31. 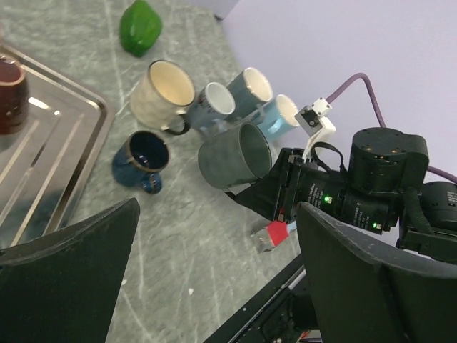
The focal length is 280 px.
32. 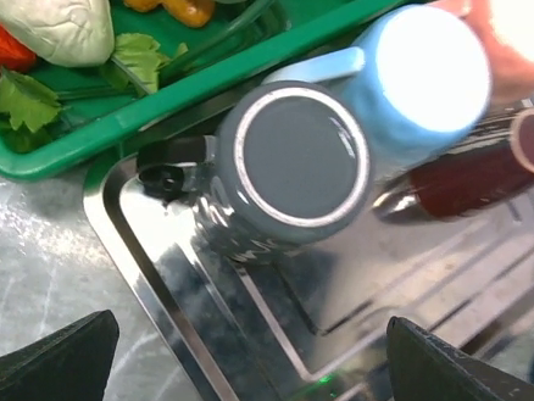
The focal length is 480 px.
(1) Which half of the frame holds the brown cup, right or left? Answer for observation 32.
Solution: right
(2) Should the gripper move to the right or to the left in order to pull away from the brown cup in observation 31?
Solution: right
